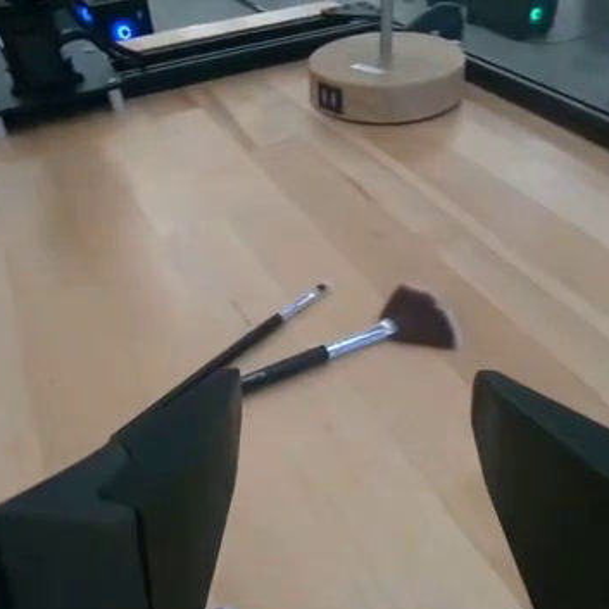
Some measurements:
How far to the left or right of where the gripper is pointing is the fan brush at pixel (413, 320)?
Around 4.7 cm right.
How far to the left or right of where the gripper is pointing is the slim brush at pixel (264, 330)?
Around 3.2 cm left.
How far ahead of the fingertips is the fan brush at pixel (413, 320), measured along the gripper's pointing direction?
18.4 cm ahead.
So how far away from us is the slim brush at pixel (264, 330) in this picture?
The camera is 29.7 cm from the slim brush at pixel (264, 330).
